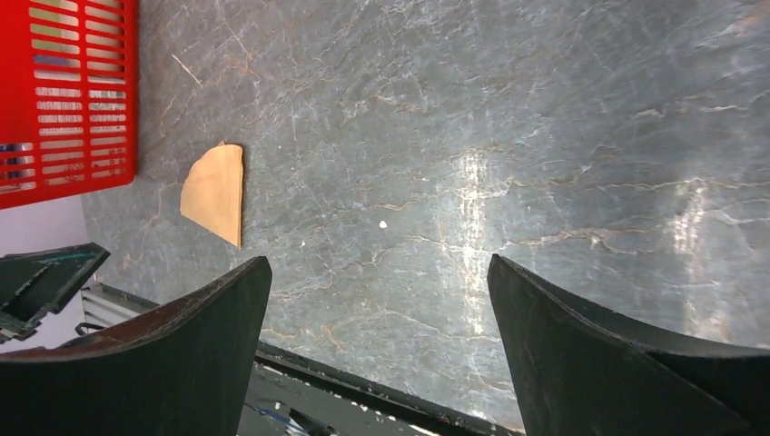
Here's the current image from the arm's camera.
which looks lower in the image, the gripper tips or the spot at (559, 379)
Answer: The spot at (559, 379).
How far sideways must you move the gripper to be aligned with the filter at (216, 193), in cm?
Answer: Left: 19cm.
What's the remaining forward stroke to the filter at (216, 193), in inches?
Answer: Roughly 9in.
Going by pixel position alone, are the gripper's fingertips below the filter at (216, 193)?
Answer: Yes.
